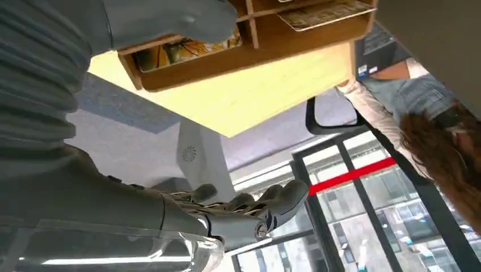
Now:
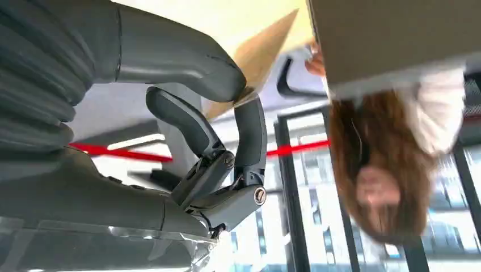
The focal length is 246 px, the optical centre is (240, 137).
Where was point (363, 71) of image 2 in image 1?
out of view
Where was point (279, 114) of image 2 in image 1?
[293, 151]
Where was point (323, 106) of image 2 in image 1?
[335, 137]
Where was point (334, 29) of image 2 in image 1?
[451, 64]
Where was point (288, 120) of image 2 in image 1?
[304, 156]
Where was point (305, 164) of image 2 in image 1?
[330, 198]
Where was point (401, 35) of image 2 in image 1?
out of view
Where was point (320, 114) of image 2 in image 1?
[335, 146]
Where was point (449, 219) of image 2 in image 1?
out of view
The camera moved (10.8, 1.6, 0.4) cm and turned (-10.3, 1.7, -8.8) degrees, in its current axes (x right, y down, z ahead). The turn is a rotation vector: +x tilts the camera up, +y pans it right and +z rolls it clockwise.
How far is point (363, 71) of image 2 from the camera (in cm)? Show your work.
In image 1: out of view, so can't triangulate
Depth ≈ 16.5 cm
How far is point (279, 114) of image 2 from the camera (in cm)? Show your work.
In image 1: (293, 151)
Lens distortion: small
Without the rotation = (293, 151) rotated by (10.3, -1.7, 8.8) degrees = (286, 114)
Disparity in x = 286 - 279 = 7 px, too small to triangulate
Depth ≈ 374.8 cm
